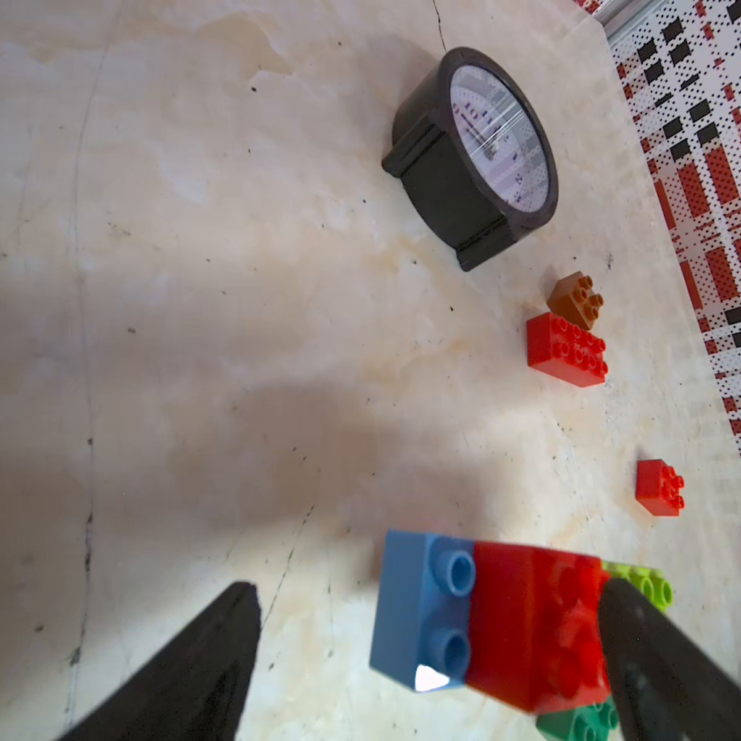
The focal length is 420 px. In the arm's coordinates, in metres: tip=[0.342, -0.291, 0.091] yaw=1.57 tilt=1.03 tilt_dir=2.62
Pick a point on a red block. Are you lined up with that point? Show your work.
Red block: pixel (534, 616)
Where the gripper would land if it went straight down: (410, 599)
Error right in the picture ≈ 0.022 m
Error up in the picture ≈ -0.004 m
Picture right, in the arm's axes = (cos(yaw), sin(yaw)) = (cos(1.57), sin(1.57)) = (0.001, 1.000)
Picture up, in the arm's axes = (-sin(yaw), cos(yaw)) = (-1.000, 0.001)
Move = error right × picture right + error up × picture up = 0.022 × (0.001, 1.000) + (-0.004) × (-1.000, 0.001) = (0.004, 0.022) m
Goal = tip + move = (0.342, -0.291) + (0.004, 0.022) = (0.346, -0.269) m
Length of the move = √(0.004² + 0.022²) = 0.022 m
Lined up (within 0.02 m)? 0.022 ≥ 0.02, so no
